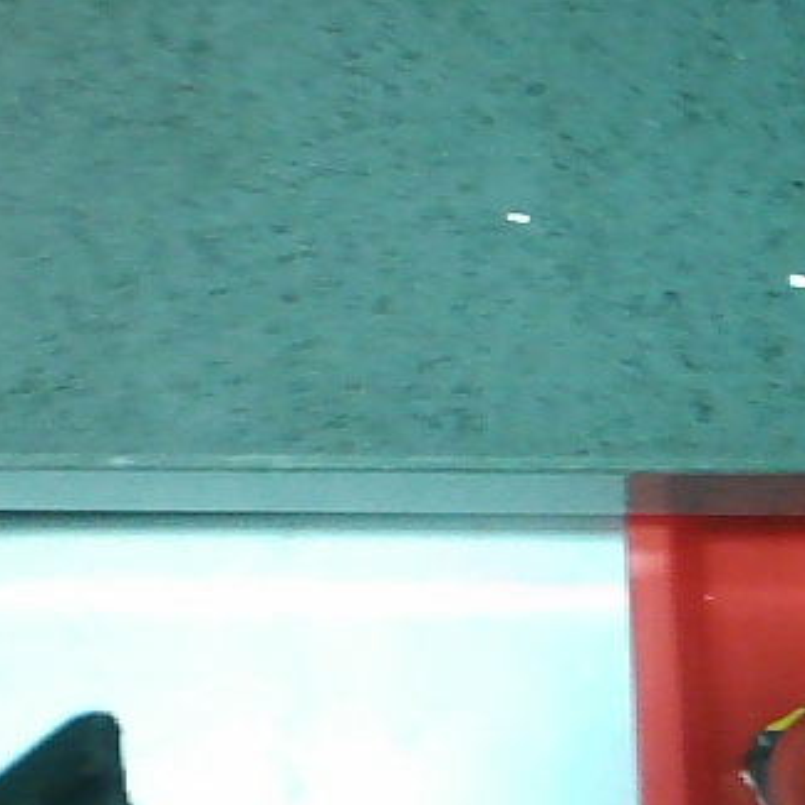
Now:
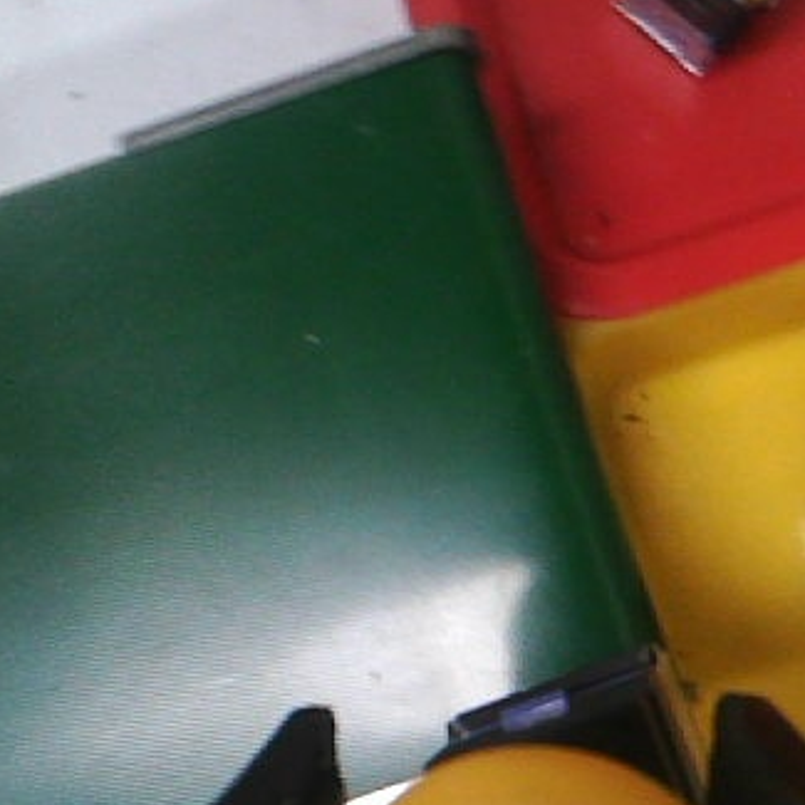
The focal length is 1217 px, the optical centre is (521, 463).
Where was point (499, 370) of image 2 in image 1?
out of view
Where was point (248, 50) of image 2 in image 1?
out of view
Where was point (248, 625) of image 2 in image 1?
out of view
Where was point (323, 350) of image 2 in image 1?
out of view
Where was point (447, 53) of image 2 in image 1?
out of view
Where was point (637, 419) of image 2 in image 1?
out of view
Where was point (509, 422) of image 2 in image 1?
out of view
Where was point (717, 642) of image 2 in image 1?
out of view
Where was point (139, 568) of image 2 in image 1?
out of view
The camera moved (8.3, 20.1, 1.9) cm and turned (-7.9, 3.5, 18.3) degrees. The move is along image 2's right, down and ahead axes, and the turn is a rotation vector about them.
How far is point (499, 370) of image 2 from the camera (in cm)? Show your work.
Match in image 1: out of view, so can't triangulate
Depth by eye ~ 25.5 cm
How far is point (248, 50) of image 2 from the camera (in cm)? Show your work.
Match in image 1: out of view, so can't triangulate
Depth by eye ~ 34.2 cm
